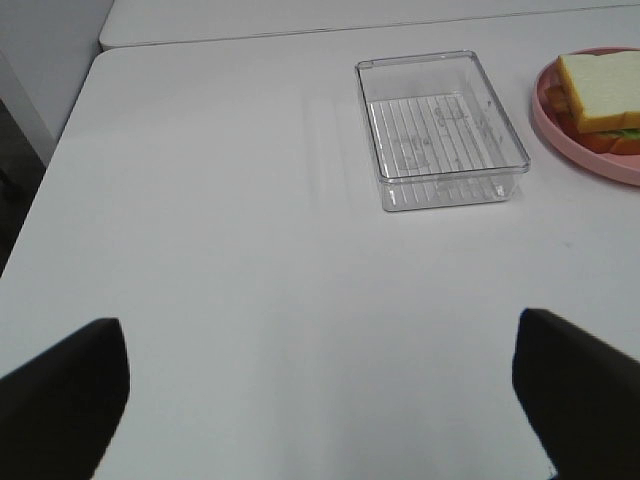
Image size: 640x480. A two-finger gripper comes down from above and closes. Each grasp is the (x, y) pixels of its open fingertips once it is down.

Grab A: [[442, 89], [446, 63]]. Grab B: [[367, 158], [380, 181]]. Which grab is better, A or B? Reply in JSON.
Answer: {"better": "A", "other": "too_narrow"}

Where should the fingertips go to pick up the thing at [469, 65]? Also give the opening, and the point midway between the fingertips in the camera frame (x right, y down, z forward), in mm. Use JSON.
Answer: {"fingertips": [[353, 139], [380, 137]], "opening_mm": 27, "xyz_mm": [51, -83, 513]}

